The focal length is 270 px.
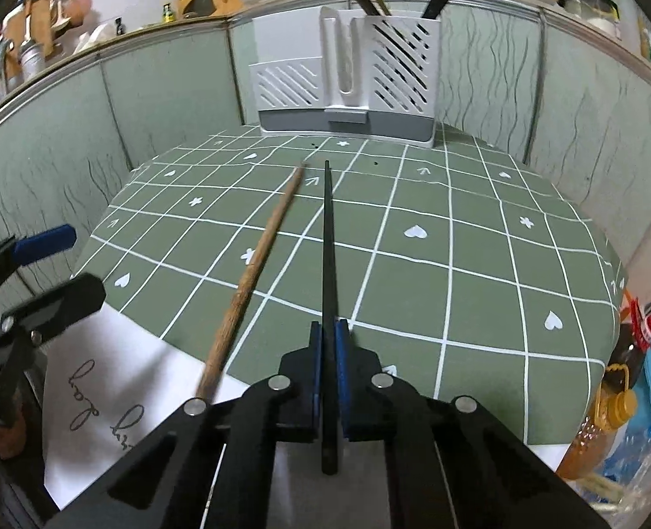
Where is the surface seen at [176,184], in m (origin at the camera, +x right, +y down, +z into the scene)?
(-0.168, -0.090, 0.264)

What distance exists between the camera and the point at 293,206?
0.679ft

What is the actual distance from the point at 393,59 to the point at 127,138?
699 millimetres

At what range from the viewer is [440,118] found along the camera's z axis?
53.0 centimetres

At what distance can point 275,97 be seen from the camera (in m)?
0.30

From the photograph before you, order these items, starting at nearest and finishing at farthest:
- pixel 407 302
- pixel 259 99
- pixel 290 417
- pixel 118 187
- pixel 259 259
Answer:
1. pixel 290 417
2. pixel 407 302
3. pixel 259 259
4. pixel 259 99
5. pixel 118 187

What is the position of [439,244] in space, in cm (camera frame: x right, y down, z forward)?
(7.5, -1.3, 16.6)

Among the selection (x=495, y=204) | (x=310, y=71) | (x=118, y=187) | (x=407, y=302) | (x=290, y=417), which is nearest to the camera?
(x=290, y=417)

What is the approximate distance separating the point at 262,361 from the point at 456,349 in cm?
9.4

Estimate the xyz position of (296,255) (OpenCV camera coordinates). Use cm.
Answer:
(-1.8, -0.6, 16.7)

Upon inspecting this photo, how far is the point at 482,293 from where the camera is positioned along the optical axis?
0.451 ft

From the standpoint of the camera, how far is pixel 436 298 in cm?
13.8

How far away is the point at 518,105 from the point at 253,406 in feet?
2.19

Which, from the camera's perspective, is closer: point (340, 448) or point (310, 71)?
point (340, 448)

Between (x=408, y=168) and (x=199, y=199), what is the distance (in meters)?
0.20

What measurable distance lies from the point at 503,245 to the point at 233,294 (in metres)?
0.18

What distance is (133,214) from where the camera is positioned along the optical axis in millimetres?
232

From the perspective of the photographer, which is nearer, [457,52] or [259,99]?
[259,99]

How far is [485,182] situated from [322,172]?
16.4 centimetres

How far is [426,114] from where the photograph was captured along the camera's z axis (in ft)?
0.86

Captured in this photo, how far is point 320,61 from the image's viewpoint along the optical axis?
25.2cm

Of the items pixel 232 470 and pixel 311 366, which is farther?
pixel 311 366

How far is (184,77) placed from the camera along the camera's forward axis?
59.0cm
